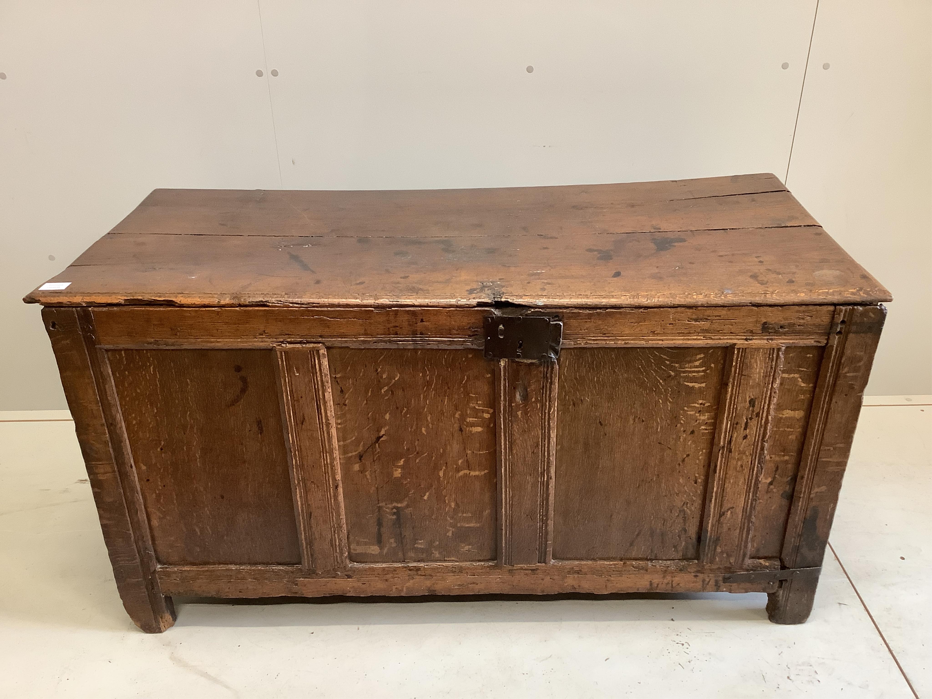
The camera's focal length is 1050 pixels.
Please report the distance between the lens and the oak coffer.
Roughly 1.65m
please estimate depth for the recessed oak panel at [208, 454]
Roughly 1.71m
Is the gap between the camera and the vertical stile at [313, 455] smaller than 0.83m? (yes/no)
No
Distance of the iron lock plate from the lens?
Roughly 1.58m
